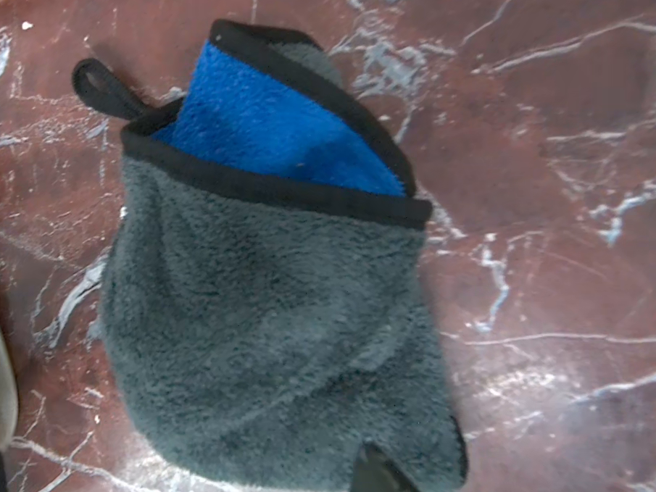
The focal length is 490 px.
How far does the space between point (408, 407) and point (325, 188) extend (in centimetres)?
8.2

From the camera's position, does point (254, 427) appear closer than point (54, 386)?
Yes

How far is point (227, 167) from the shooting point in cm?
13.8

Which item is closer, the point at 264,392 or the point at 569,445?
the point at 264,392

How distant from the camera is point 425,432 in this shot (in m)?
0.189

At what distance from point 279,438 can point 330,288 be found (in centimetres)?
4.8

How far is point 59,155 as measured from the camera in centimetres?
20.7

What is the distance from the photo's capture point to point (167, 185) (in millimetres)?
137

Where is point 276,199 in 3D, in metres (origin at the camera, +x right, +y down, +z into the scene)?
(-0.015, -0.012, 0.138)

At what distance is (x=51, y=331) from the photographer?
0.220 metres

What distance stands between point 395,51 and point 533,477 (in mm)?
152

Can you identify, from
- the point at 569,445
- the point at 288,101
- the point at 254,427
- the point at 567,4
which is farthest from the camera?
the point at 569,445

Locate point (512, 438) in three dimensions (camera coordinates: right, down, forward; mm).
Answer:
(60, 63, 213)

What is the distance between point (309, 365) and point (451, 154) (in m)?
0.091

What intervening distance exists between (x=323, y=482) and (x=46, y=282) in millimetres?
148

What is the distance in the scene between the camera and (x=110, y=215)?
0.209 m

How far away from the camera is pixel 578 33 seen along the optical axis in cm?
19.1

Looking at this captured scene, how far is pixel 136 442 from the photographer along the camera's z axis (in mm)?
224

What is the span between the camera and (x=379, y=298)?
159 millimetres

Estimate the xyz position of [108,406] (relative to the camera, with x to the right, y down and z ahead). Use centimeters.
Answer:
(-10.4, 7.3, 22.3)

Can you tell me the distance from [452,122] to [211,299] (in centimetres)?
11.0

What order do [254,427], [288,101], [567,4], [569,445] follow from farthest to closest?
1. [569,445]
2. [567,4]
3. [254,427]
4. [288,101]
